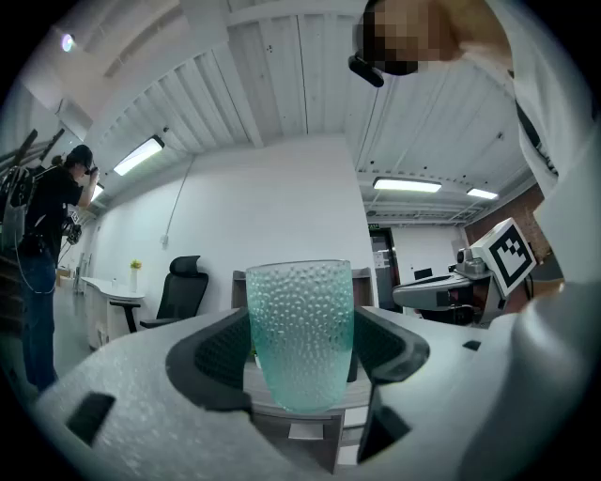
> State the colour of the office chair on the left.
The office chair is black.
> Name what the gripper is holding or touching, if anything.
A textured, translucent cup
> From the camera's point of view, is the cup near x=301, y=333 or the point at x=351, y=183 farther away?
the point at x=351, y=183
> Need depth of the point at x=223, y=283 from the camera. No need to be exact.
987 millimetres
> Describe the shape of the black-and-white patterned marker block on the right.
It is shaped like a cube.
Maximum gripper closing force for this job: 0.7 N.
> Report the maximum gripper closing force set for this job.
0.7 N
